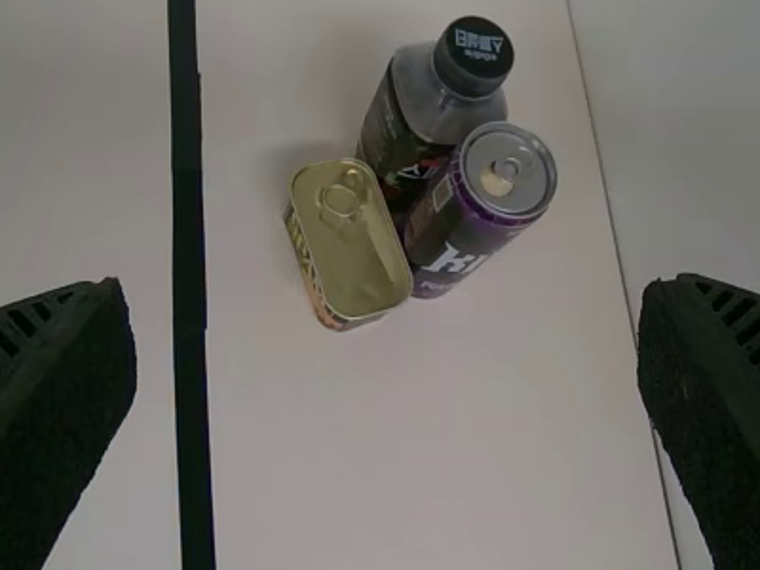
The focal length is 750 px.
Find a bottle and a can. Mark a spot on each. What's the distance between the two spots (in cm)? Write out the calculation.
Bottle: at (441, 88), depth ≈ 39.9 cm
Can: at (496, 185), depth ≈ 38.1 cm
Difference in the image plane ≈ 6.0 cm
Depth difference = 39.9 − 38.1 = 1.8 cm
Distance = √(difference in the image plane² + depth difference²) = √(6.0² + 1.8²) = 6.3 cm
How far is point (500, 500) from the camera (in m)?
0.48
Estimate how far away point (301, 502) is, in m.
0.44
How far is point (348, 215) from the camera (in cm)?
46.0
